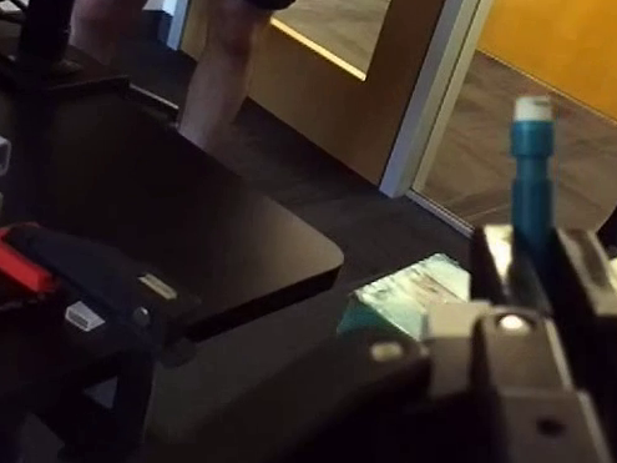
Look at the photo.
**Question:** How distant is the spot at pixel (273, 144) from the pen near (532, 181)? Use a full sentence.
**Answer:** The pen near (532, 181) and the spot at pixel (273, 144) sit about 234.8 centimetres from each other.

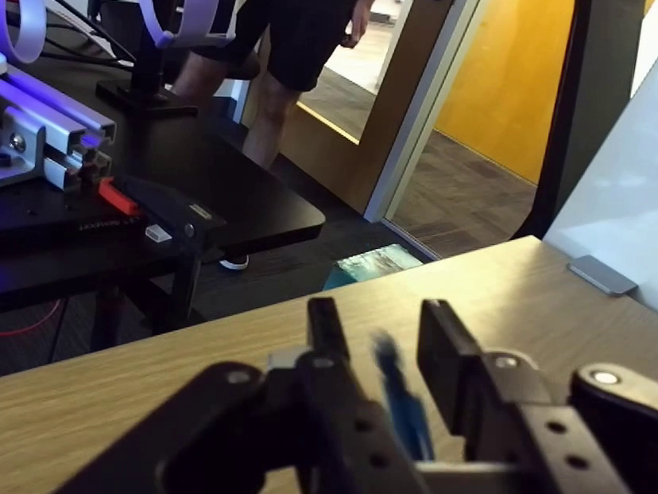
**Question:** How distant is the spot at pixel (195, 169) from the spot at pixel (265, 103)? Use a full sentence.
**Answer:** The spot at pixel (265, 103) and the spot at pixel (195, 169) sit about 134.8 centimetres from each other.

